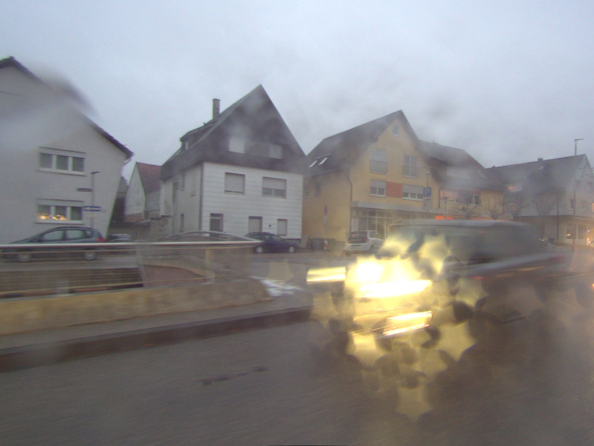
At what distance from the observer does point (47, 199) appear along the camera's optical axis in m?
21.2

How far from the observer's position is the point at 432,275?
4.40 meters

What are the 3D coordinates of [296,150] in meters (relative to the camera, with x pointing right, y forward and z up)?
(-0.06, 30.97, 5.91)

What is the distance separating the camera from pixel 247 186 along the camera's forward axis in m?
28.9

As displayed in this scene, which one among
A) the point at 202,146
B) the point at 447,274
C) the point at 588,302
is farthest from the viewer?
the point at 202,146

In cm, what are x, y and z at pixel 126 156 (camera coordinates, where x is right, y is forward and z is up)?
(-1083, 2375, 405)

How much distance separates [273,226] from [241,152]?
617cm

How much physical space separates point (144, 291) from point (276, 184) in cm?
1821

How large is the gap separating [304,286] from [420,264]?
3470 mm

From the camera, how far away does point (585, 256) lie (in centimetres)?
1638

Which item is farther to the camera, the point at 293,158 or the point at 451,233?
the point at 293,158

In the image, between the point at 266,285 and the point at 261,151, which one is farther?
the point at 261,151

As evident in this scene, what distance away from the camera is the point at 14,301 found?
1129cm

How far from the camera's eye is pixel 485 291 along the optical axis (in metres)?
4.54

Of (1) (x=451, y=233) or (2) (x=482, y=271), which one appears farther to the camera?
(1) (x=451, y=233)

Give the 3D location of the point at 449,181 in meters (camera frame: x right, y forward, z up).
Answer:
(16.37, 38.81, 4.32)

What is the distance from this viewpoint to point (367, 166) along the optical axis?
33312 millimetres

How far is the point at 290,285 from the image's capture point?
7.58m

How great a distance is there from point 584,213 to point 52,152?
61628mm

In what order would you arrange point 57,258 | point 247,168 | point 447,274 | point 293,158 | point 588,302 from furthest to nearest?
point 293,158, point 247,168, point 588,302, point 57,258, point 447,274

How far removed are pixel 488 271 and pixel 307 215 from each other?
33905 millimetres

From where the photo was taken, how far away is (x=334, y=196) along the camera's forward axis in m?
34.0

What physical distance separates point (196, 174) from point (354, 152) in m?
13.8
